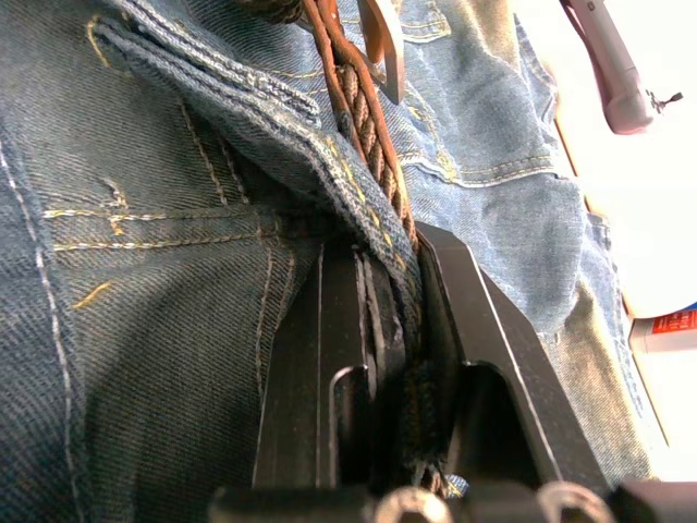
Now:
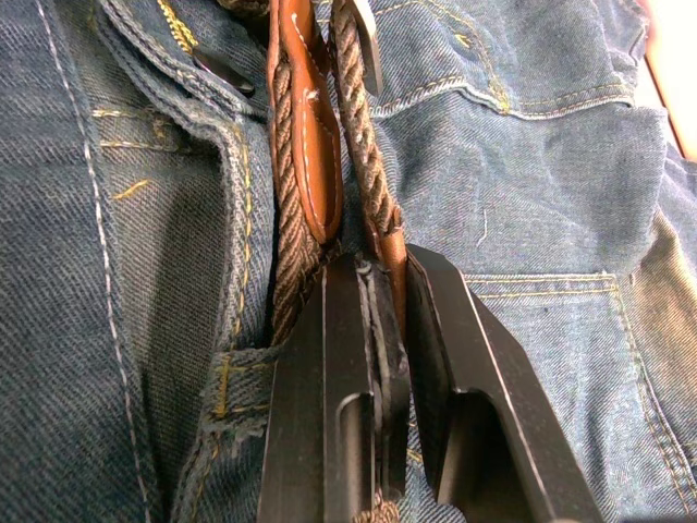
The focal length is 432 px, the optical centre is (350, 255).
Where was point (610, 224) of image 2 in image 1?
[538, 287]
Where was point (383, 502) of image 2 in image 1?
on the gripper
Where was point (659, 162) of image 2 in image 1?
[580, 233]
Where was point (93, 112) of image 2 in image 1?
[44, 214]
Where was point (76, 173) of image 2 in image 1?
[28, 287]
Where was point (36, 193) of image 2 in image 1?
out of view
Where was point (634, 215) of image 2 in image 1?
[559, 279]
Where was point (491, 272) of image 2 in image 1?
hidden
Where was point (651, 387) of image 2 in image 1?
hidden
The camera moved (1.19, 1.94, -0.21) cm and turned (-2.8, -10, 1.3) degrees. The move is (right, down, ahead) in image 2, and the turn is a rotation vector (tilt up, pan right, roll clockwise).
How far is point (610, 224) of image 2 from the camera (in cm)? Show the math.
Same point in image 1: (538, 287)
Lens distortion: small
Corrected for the turn = (538, 287) rotated by (2.8, 10, -1.3) degrees = (636, 262)
Disparity in y = 262 - 224 = 38 px
Pixels from centre = 262 - 255 = 7 px
Depth = (focal length * move down - pixels from centre * move ahead) / disparity = (432 * 1.94 - 7 * (-0.21)) / 38 = (838.08 - (-1.47)) / 38 = 839.55 / 38 = 22.1 cm
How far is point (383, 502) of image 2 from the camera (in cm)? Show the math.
Same point in image 1: it moves with the camera, so can't triangulate
Estimated depth: about 6.9 cm
